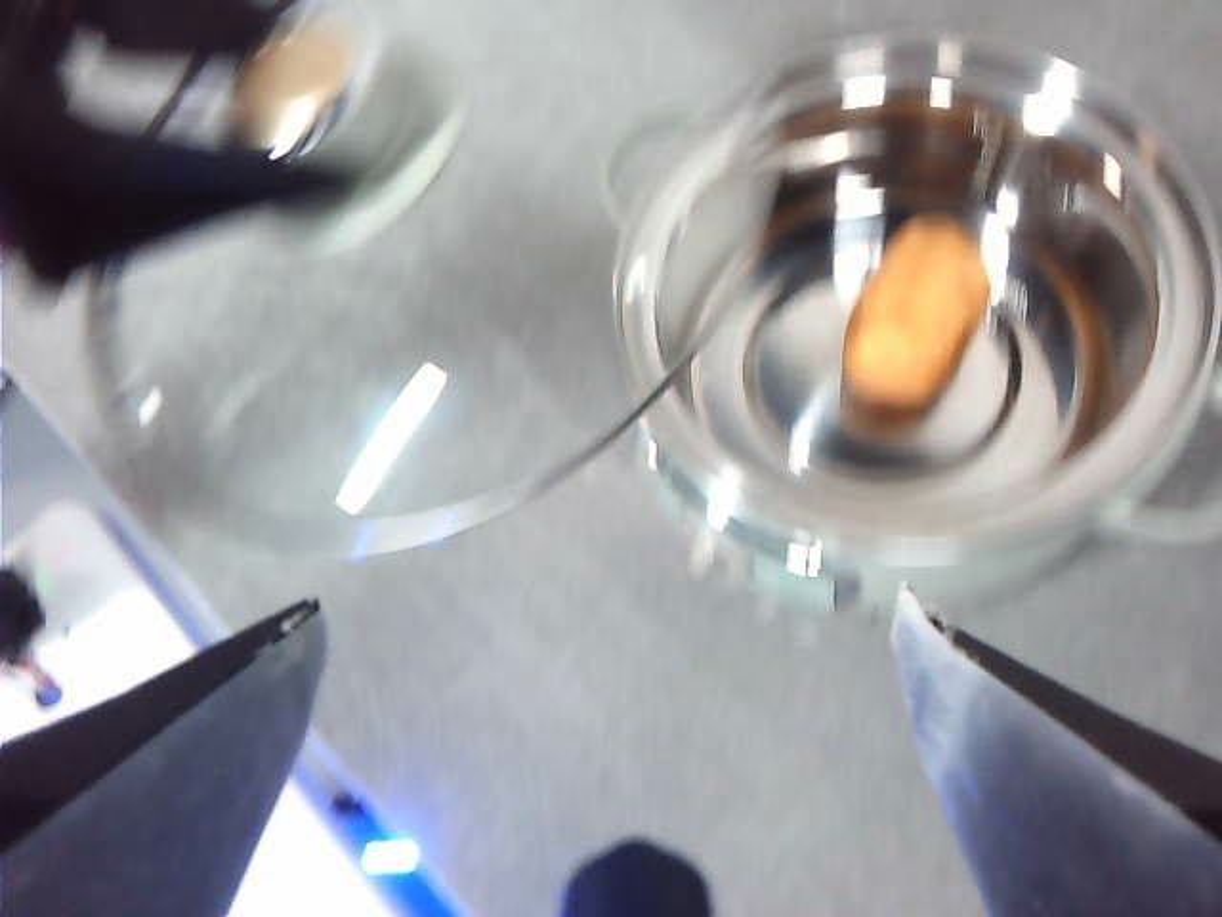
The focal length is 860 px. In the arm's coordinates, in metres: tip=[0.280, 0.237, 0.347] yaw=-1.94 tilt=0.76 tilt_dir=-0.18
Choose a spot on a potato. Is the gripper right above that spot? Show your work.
Potato: at (919, 319)
Where the gripper would land: (732, 742)
Error right in the image ≈ 0.094 m
Error up in the image ≈ 0.174 m
Image right, in the arm's axes = (cos(yaw), sin(yaw)) = (cos(-1.94), sin(-1.94)) = (-0.361, -0.933)
Image up, in the arm's axes = (-sin(yaw), cos(yaw)) = (0.933, -0.361)
Move = error right · image right + error up · image up = 0.094 · (-0.361, -0.933) + 0.174 · (0.933, -0.361) = (0.128, -0.151) m
Target = tip + move = (0.280, 0.237) + (0.128, -0.151) = (0.408, 0.086) m
Distance to move = √(0.128² + (-0.151)²) = 0.198 m
Lined up (within 0.02 m)? 0.198 ≥ 0.02, so no
